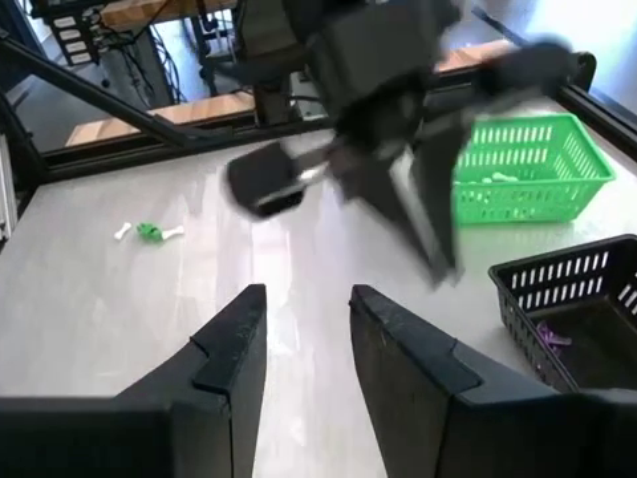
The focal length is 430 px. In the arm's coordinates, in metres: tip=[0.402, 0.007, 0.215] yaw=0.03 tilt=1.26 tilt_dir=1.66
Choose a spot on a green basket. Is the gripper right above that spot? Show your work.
Green basket: at (538, 150)
Going straight down, the gripper lands: below the picture
Error right in the picture ≈ 0.234 m
Error up in the picture ≈ 0.331 m
Picture right, in the arm's axes = (cos(yaw), sin(yaw)) = (cos(0.03), sin(0.03)) = (1.000, 0.030)
Picture up, in the arm's axes = (-sin(yaw), cos(yaw)) = (-0.030, 1.000)
Move = error right × picture right + error up × picture up = 0.234 × (1.000, 0.030) + 0.331 × (-0.030, 1.000) = (0.224, 0.338) m
Goal = tip + move = (0.402, 0.007) + (0.224, 0.338) = (0.626, 0.345) m
Length of the move = √(0.224² + 0.338²) = 0.405 m
Lined up (within 0.02 m)? 0.405 ≥ 0.02, so no
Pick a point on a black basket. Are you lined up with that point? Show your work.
Black basket: at (600, 296)
Going straight down, the gripper lands: below the picture
Error right in the picture ≈ 0.204 m
Error up in the picture ≈ 0.152 m
Picture right, in the arm's axes = (cos(yaw), sin(yaw)) = (cos(0.03), sin(0.03)) = (1.000, 0.030)
Picture up, in the arm's axes = (-sin(yaw), cos(yaw)) = (-0.030, 1.000)
Move = error right × picture right + error up × picture up = 0.204 × (1.000, 0.030) + 0.152 × (-0.030, 1.000) = (0.199, 0.158) m
Goal = tip + move = (0.402, 0.007) + (0.199, 0.158) = (0.601, 0.165) m
Length of the move = √(0.199² + 0.158²) = 0.254 m
Lined up (within 0.02 m)? 0.254 ≥ 0.02, so no
